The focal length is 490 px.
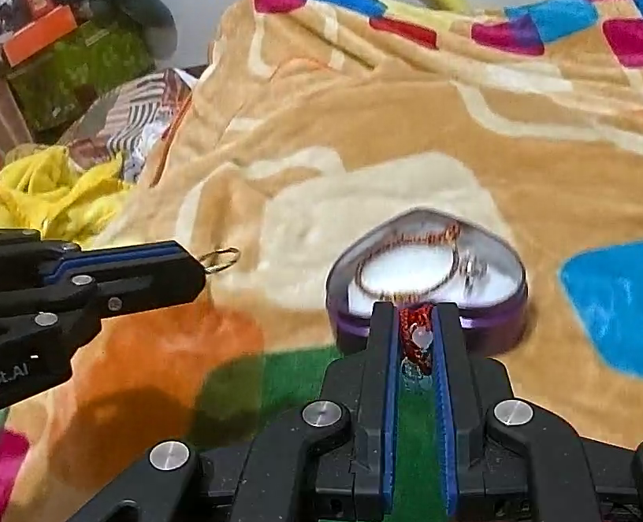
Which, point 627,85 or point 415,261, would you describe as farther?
point 627,85

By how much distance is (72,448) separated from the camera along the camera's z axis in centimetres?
21.6

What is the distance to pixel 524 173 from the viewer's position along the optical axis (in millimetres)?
323

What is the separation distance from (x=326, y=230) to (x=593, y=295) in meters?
0.18

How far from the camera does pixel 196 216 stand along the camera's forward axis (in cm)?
37.7

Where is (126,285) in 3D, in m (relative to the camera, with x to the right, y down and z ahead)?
(-0.067, 0.010, 0.157)

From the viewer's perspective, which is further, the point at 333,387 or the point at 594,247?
the point at 594,247

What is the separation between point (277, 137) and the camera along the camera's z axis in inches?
17.23

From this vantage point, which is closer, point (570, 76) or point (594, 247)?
point (594, 247)

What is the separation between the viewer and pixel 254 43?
0.68m

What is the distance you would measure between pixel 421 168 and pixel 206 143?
0.36 meters

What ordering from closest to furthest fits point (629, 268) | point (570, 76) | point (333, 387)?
1. point (333, 387)
2. point (629, 268)
3. point (570, 76)

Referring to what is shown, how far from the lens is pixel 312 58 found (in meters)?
0.64

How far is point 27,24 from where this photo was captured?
1.30 meters

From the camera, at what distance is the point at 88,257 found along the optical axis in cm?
16.4

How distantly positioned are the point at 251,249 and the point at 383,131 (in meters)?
0.14

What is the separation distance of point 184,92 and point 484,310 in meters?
0.99

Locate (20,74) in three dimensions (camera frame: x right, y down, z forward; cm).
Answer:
(-115.8, -63.2, 147.3)

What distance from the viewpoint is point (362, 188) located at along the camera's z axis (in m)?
0.36

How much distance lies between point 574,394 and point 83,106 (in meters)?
1.45

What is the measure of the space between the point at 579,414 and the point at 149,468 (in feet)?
0.58

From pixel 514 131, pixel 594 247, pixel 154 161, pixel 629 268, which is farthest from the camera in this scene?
pixel 154 161

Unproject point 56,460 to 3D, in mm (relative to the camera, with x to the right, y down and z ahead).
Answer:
(-143, 108, 215)
